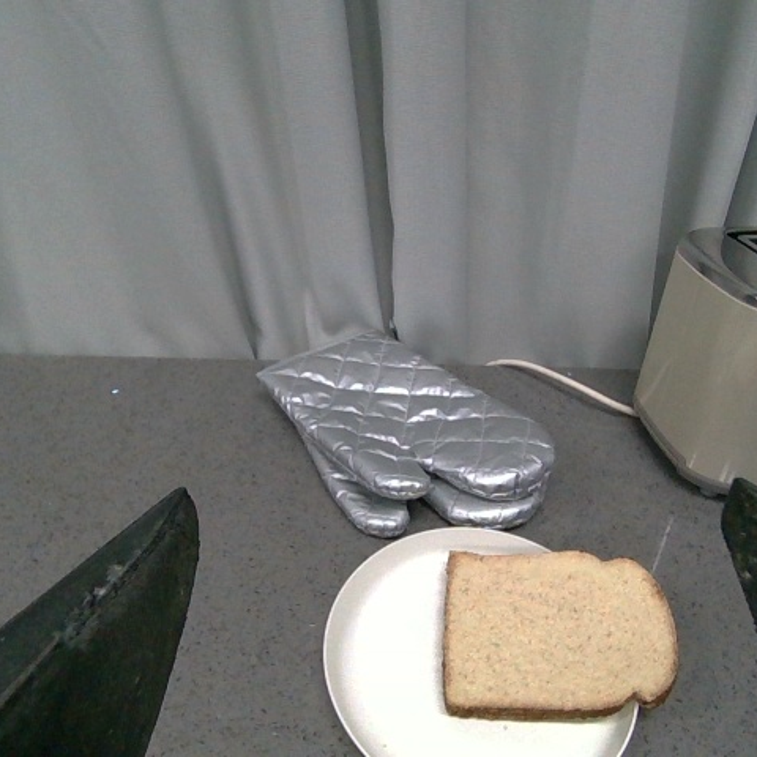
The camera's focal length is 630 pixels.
Is the bread @ [554, 634] at a distance of less than 200 millimetres from the tips of the gripper fingers? Yes or no? no
What distance separates the plate @ [385, 622] from the camera in millimeters? No need to be exact. Just the number. 413
Left/right offset of the plate @ [385, 622] with respect to the end effector in millimeters? No need to be exact. Just the number. Positive means left. 15
